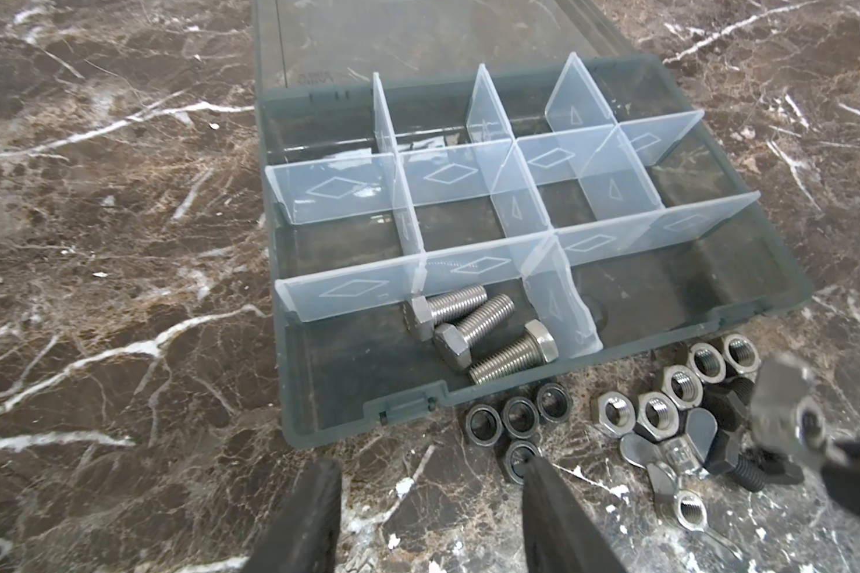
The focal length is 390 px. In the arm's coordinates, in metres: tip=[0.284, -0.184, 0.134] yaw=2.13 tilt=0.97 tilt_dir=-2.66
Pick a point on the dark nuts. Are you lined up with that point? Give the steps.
Dark nuts: pixel (520, 416)
Where the gripper would land if it went straight down: (399, 487)
Offset right in the picture ~ 0.068 m
Offset up in the picture ~ 0.033 m
Picture right, in the arm's axes = (cos(yaw), sin(yaw)) = (cos(2.13), sin(2.13)) = (-0.531, 0.848)
Picture up, in the arm's axes = (-sin(yaw), cos(yaw)) = (-0.848, -0.531)
Move = offset right * picture right + offset up * picture up = 0.068 * (-0.531, 0.848) + 0.033 * (-0.848, -0.531) = (-0.064, 0.040) m
New position = tip + move = (0.284, -0.184) + (-0.064, 0.040) = (0.220, -0.144) m
Length of the move = sqrt((-0.064)**2 + 0.040**2) = 0.075 m
Lined up (within 0.02 m)? 0.075 >= 0.02, so no
